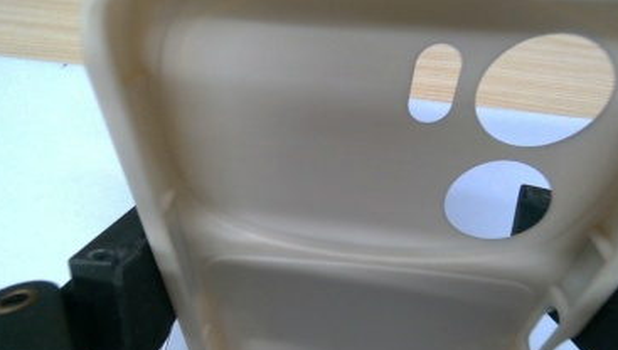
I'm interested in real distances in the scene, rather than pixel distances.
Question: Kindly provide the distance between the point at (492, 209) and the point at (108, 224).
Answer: Around 20.0 cm, point to point.

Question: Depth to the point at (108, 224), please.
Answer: Roughly 19.1 cm.

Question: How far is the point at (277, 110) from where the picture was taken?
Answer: About 6.0 cm from the camera.

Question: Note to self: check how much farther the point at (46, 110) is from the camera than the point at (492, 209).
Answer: Depth difference is 3.1 cm.

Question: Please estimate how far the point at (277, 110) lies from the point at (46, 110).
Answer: Around 22.2 cm, point to point.

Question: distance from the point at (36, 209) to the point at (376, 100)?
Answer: Around 21.0 cm.

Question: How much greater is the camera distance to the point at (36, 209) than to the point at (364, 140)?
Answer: Just about 13.5 cm.

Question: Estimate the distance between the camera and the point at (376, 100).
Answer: Roughly 5.7 cm.

